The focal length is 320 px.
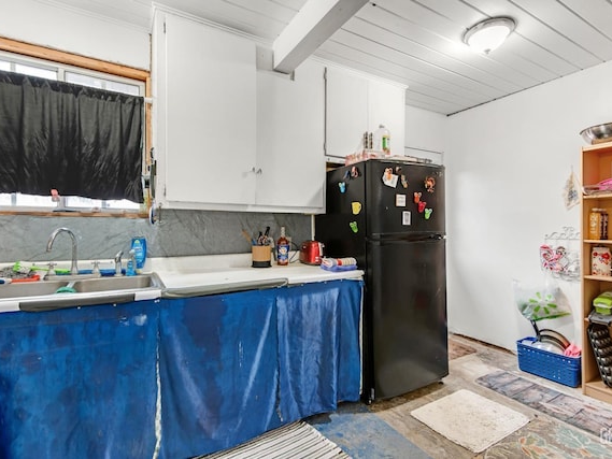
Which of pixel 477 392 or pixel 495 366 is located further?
pixel 495 366

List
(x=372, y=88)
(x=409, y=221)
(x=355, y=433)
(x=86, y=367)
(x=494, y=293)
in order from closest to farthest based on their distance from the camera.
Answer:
(x=86, y=367)
(x=355, y=433)
(x=409, y=221)
(x=372, y=88)
(x=494, y=293)

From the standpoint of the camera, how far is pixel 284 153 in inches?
90.9

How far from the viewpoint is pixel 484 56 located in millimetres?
2499

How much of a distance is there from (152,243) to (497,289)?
3.30 m

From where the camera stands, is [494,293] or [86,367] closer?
[86,367]

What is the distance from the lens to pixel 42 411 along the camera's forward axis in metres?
1.30

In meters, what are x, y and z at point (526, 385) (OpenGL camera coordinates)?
(1.74, -1.23, -2.56)

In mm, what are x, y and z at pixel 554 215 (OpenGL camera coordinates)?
(2224, 125, -2908)

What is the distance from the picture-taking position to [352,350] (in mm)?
2134

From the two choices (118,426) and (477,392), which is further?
(477,392)

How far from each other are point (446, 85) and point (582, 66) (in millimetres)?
1014

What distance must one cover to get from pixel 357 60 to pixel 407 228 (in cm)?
143

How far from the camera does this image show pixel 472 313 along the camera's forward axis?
140 inches

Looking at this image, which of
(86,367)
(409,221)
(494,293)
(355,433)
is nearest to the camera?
(86,367)

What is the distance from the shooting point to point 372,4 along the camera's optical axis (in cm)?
188

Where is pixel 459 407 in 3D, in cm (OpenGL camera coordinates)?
(105, -122, -220)

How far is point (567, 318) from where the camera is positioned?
2.82 m

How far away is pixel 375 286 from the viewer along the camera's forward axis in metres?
2.15

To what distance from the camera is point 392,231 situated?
2194 mm

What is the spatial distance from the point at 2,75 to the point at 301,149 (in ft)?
5.84

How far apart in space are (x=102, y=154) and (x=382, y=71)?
2284mm

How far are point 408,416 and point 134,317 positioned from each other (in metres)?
1.79
